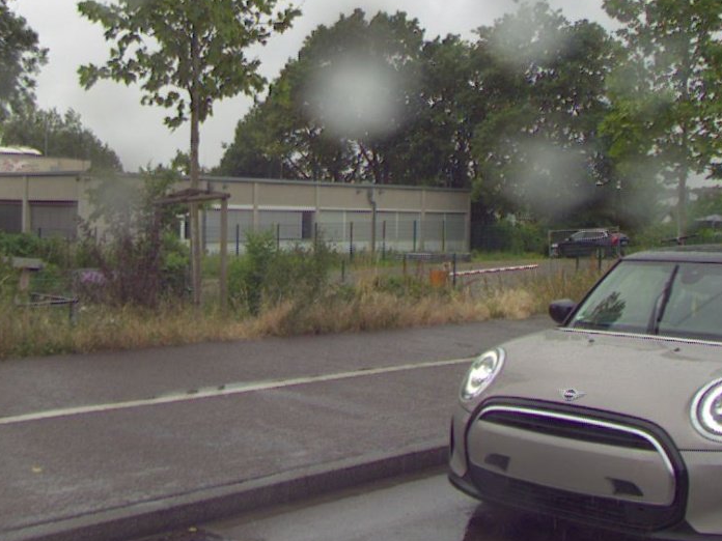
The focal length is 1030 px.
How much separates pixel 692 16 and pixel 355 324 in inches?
453

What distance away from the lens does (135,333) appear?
10105mm

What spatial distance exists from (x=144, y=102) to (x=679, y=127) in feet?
42.8

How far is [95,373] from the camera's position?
837 centimetres

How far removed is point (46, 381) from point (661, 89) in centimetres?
1494

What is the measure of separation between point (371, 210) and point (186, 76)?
48.7 meters

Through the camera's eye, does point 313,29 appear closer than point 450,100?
No

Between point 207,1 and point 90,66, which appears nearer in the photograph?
point 90,66

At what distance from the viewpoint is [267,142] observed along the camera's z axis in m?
79.4

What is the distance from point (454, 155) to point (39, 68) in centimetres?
4466

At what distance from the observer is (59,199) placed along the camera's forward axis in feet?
153

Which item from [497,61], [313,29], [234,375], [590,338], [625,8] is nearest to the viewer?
[590,338]

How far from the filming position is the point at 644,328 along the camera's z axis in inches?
229

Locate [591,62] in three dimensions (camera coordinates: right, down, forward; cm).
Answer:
(1393, -1239, 6600)

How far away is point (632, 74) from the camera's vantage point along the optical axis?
2101cm

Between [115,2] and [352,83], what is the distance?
62316 millimetres

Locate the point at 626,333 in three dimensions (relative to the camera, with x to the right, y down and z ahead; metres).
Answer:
(1.37, 0.31, 5.77)

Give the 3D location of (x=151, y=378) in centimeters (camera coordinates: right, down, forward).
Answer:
(-172, 86, 835)

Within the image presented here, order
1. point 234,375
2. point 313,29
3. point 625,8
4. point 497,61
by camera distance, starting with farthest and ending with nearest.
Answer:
point 313,29 → point 497,61 → point 625,8 → point 234,375

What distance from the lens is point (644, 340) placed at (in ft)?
18.2

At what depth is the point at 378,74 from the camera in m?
72.2

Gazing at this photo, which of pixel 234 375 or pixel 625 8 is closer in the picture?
pixel 234 375

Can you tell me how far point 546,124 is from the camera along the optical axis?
6422 centimetres
